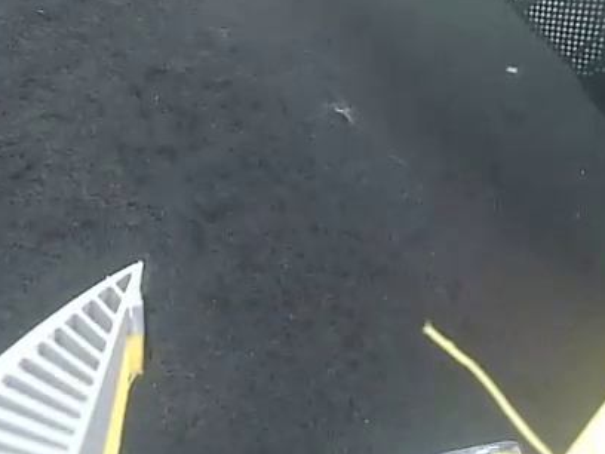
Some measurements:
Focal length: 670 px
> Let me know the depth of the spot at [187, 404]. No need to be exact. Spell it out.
Two hundred four millimetres
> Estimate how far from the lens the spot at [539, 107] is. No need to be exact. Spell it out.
Four hundred two millimetres
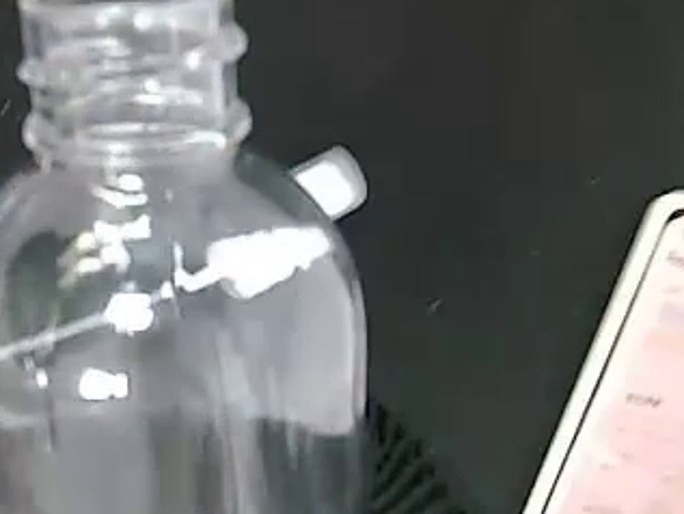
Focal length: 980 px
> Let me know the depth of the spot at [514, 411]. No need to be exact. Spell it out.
Three hundred twenty-three millimetres
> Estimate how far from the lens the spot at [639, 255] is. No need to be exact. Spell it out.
Three hundred twenty-seven millimetres
